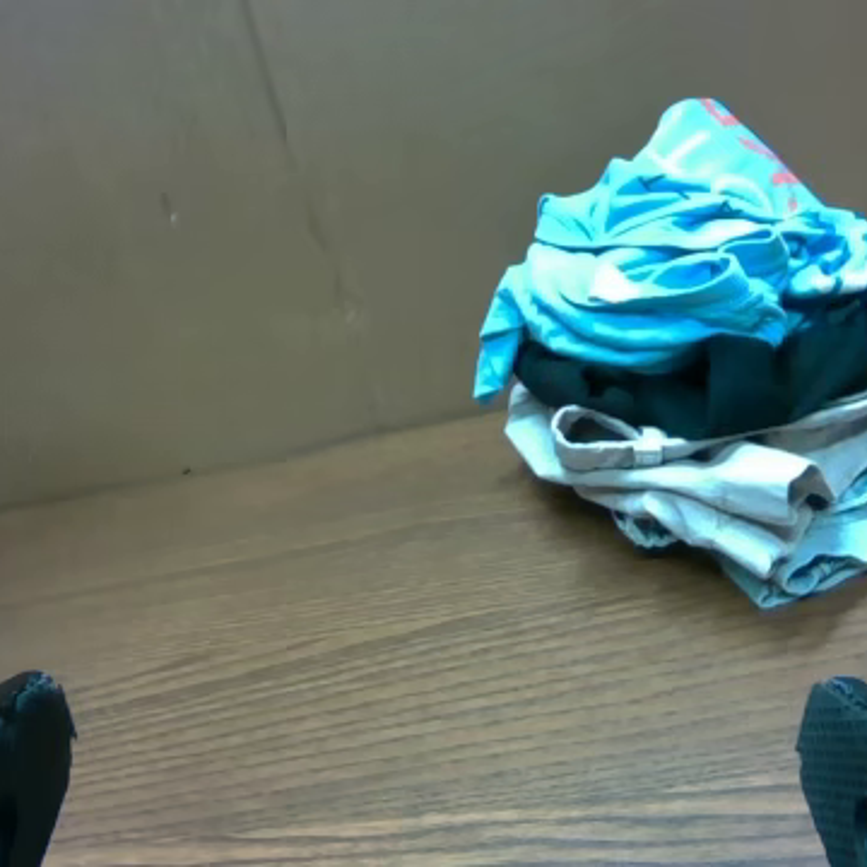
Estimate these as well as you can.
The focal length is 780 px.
how far till the fingertips are even with the black garment at [747, 386]
0.249 metres

Is the black garment at [747, 386] right of the gripper or left of it?
Right

